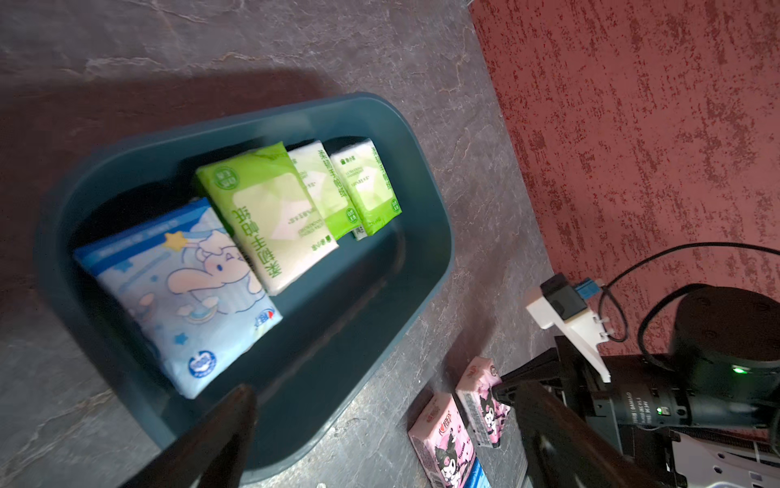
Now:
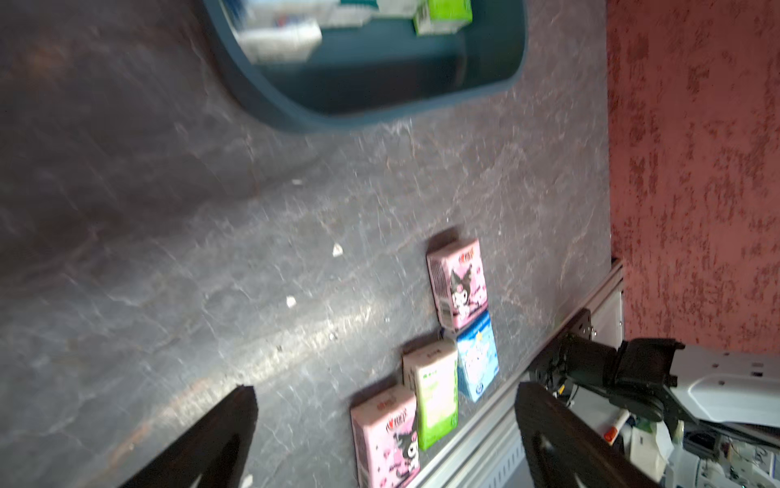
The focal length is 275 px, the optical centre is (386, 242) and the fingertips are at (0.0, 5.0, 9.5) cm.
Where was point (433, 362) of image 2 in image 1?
out of view
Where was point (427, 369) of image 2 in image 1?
out of view
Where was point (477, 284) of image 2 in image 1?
[461, 444]
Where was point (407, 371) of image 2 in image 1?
out of view
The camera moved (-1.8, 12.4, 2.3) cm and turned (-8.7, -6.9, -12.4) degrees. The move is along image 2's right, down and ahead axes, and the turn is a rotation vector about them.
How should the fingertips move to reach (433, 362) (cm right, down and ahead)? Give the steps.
Same point in image 1: out of view, so can't triangulate
Estimated depth ≈ 24.6 cm
Right of the camera ≈ 4.2 cm
Down from the camera ≈ 10.1 cm
From the fingertips = (right, down, depth) − fingertips = (4.2, 10.1, 24.6) − (0.0, 5.0, 9.5) = (4.2, 5.1, 15.1) cm
Would the fingertips close on that exact spot? no
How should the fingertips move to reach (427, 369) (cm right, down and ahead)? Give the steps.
Same point in image 1: out of view, so can't triangulate
Estimated depth ≈ 24.0 cm
Right of the camera ≈ 3.6 cm
Down from the camera ≈ 10.4 cm
From the fingertips = (right, down, depth) − fingertips = (3.6, 10.4, 24.0) − (0.0, 5.0, 9.5) = (3.6, 5.4, 14.5) cm
Would the fingertips close on that exact spot? no
